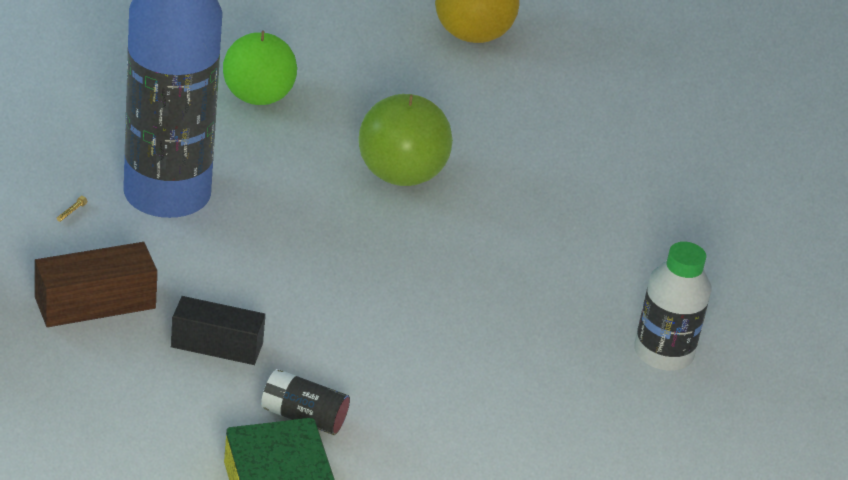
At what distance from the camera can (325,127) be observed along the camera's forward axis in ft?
6.58

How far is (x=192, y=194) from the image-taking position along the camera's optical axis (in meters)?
1.87

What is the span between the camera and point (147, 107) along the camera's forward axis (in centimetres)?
181.1

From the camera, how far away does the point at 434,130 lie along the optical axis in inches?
75.11

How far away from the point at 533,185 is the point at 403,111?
147mm

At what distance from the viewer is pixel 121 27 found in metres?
2.09

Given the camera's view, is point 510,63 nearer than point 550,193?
No

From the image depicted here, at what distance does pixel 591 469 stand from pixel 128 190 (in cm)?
47.8

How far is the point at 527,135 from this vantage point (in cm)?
202.9

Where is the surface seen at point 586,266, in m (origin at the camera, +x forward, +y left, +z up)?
(1.891, -0.140, -0.023)

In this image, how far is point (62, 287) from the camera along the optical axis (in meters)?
1.74

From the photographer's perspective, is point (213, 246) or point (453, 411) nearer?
point (453, 411)

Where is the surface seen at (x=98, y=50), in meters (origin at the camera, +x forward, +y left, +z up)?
(2.058, 0.305, 0.178)

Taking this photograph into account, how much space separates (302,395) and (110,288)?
7.51 inches

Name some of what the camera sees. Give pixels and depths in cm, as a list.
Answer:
- bottle [674, 309]: 175.8 cm
- battery [305, 401]: 168.2 cm

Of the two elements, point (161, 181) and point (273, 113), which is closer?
point (161, 181)

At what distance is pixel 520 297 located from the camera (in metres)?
1.85

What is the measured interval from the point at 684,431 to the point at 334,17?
24.37 inches
